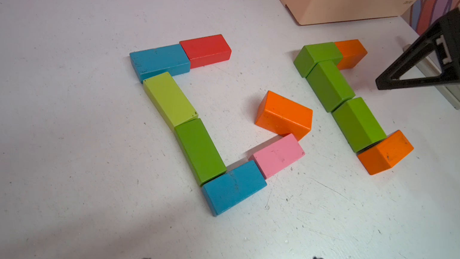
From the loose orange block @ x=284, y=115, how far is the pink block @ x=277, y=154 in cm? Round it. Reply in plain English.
A straight line from the loose orange block @ x=284, y=115 to the pink block @ x=277, y=154 would be 4cm long.
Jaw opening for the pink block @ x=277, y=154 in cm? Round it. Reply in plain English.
In reality, the pink block @ x=277, y=154 is 3cm wide.
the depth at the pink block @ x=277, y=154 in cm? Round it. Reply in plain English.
The range from the camera to the pink block @ x=277, y=154 is 22cm.
